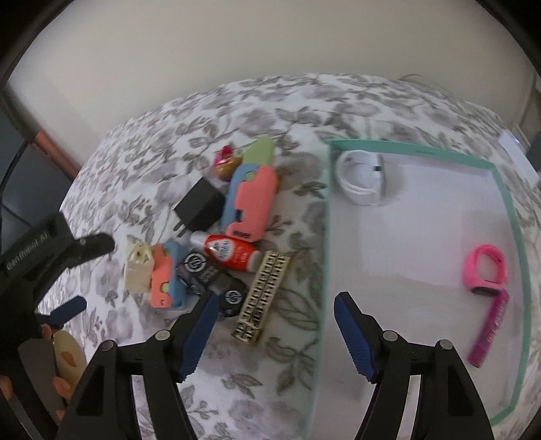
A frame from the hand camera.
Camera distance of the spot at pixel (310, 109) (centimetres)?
26.8 centimetres
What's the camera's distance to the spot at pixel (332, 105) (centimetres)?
26.3 centimetres
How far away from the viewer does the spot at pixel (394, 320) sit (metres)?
0.138 metres
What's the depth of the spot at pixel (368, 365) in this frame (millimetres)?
66 millimetres
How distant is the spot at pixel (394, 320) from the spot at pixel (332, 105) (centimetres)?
29.6 centimetres
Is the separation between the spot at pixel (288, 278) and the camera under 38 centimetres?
Yes
